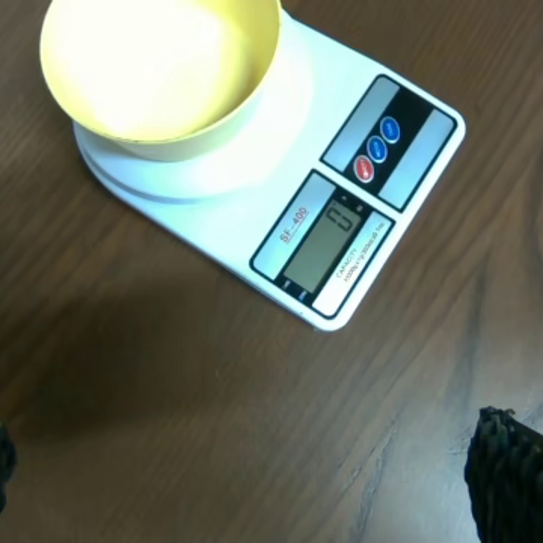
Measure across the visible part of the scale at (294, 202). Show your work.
True size ~ 15.2 cm
Edge pixels: (195, 248), (330, 39)
Apparent size = sqrt((330 - 195)**2 + (248 - 39)**2) = 249 px
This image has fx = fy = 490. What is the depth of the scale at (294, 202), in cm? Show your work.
Distance = focal length * true size / apparent size = 490 * 15.2 / 249 = 29.9 cm
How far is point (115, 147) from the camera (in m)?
0.275
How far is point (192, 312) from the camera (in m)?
0.285
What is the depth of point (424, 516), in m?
0.249
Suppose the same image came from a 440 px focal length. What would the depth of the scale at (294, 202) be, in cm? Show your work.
Distance = focal length * true size / apparent size = 440 * 15.2 / 249 = 26.9 cm
